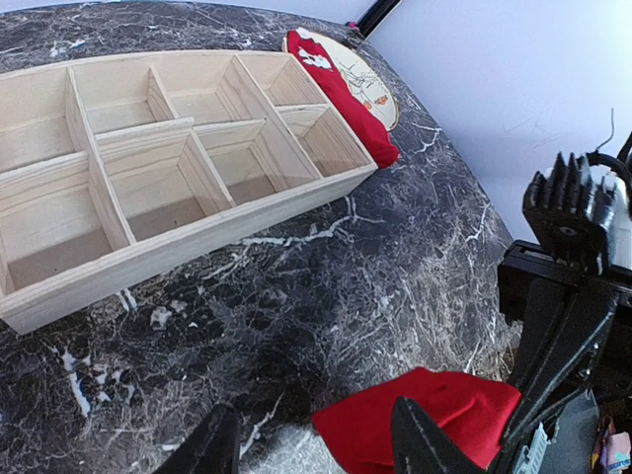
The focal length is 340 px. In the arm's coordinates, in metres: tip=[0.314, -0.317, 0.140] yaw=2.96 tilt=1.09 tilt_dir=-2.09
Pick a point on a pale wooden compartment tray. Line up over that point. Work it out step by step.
Pale wooden compartment tray: at (143, 160)
Spot straight below the gripper: (201, 419)
Offset right in the picture ≈ -0.074 m
Offset up in the picture ≈ 0.161 m
Picture right, in the arm's axes = (cos(yaw), sin(yaw)) = (cos(2.96), sin(2.96)) = (-0.984, 0.181)
Picture up, in the arm's axes = (-sin(yaw), cos(yaw)) = (-0.181, -0.984)
Move = offset right · picture right + offset up · picture up = -0.074 · (-0.984, 0.181) + 0.161 · (-0.181, -0.984) = (0.044, -0.172) m
Goal = tip + move = (0.314, -0.317) + (0.044, -0.172) = (0.358, -0.489) m
Distance to move = √(0.044² + (-0.172)²) = 0.178 m
Lined up already (within 0.02 m)? 0.178 ≥ 0.02, so no
